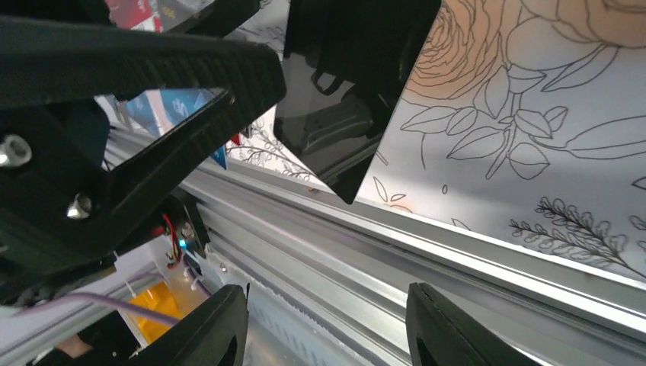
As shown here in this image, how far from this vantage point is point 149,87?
0.076 meters

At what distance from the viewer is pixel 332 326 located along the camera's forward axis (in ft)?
0.652

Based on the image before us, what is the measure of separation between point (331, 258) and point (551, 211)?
104mm

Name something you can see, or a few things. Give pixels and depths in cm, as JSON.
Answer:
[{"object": "card", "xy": [335, 130], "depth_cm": 12.7}]

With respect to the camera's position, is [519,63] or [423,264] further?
[423,264]

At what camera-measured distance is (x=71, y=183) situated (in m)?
0.086

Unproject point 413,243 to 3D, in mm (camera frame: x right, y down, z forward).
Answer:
(34, 22, 125)

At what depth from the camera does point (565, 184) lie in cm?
7.8

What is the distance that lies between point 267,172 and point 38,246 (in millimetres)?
109

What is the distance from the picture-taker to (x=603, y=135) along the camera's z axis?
0.069 m

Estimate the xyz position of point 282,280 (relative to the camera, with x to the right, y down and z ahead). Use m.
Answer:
(-0.029, 0.066, 0.227)

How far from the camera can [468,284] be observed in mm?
112

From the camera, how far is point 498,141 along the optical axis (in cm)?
8.5

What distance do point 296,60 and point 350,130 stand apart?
35 mm

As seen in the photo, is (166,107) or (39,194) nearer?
(39,194)

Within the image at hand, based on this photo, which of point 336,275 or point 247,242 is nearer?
point 336,275

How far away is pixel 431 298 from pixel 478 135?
0.045 meters

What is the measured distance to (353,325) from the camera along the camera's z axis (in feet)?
0.596
